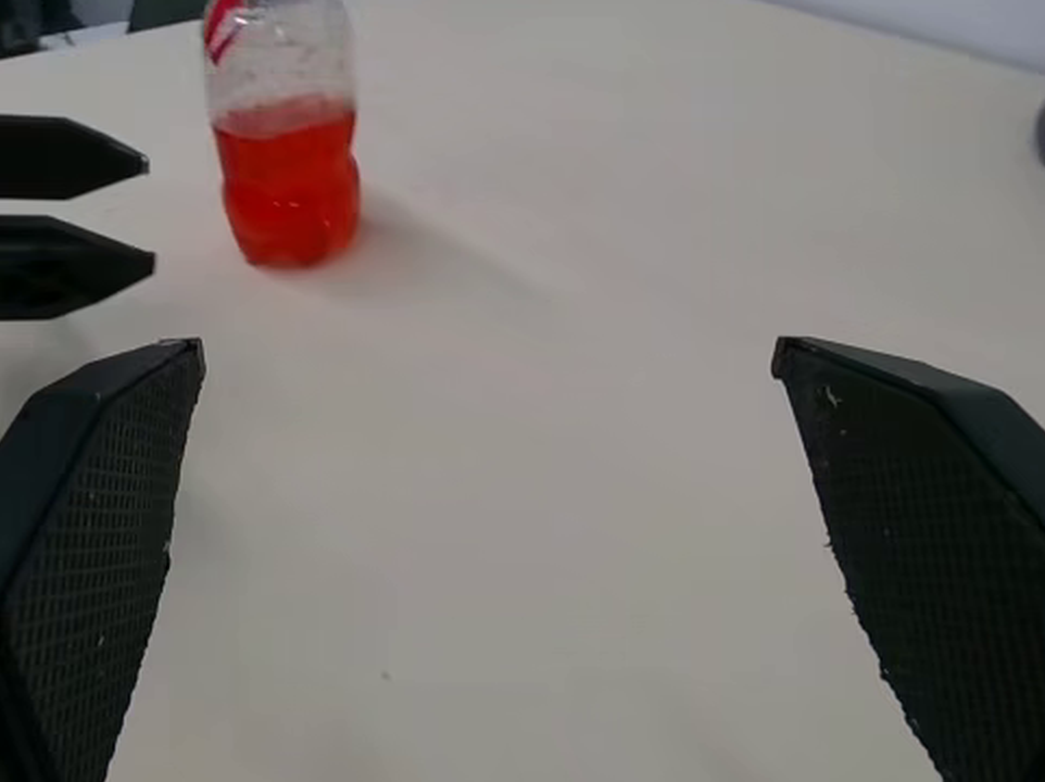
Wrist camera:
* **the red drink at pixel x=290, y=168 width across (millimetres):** 57
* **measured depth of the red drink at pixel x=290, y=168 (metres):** 0.35
